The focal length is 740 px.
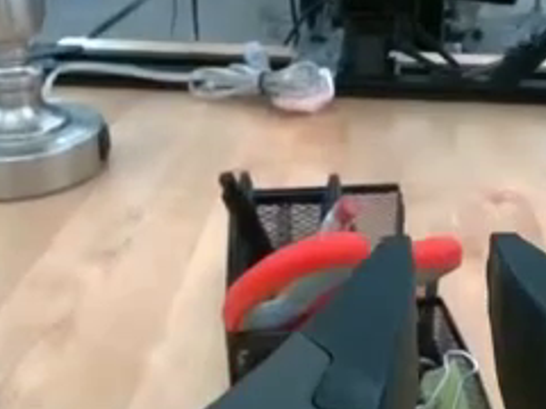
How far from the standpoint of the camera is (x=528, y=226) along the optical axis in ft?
1.675

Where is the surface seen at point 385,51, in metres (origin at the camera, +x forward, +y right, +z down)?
(0.748, 0.118, -0.160)

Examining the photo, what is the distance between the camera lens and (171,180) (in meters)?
0.584

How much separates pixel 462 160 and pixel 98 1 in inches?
162.79

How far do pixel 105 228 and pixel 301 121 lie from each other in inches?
9.45

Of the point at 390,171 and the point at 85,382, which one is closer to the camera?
the point at 85,382

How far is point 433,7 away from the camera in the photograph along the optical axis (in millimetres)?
1220

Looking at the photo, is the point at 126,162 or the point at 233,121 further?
the point at 233,121

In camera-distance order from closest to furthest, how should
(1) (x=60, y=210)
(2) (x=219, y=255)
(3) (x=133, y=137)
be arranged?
(2) (x=219, y=255) → (1) (x=60, y=210) → (3) (x=133, y=137)

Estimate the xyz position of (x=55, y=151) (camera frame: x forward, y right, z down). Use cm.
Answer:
(56.3, -15.6, -4.1)

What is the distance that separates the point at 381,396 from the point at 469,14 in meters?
1.304

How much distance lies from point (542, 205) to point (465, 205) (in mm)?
60

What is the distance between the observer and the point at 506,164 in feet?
1.972

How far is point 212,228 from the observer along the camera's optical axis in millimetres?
519

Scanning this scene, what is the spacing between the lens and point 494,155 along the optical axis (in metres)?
0.620

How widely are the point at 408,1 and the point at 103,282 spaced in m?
0.436

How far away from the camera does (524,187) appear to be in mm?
566

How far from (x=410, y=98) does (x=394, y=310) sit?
27.04 inches

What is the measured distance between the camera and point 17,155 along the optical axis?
0.559 meters

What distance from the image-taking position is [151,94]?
0.759 m

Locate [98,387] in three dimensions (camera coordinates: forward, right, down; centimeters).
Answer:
(38.3, -8.2, 8.8)

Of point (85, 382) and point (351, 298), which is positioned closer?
point (351, 298)

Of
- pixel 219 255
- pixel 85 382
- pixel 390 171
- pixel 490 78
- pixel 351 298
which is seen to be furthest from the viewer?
pixel 490 78
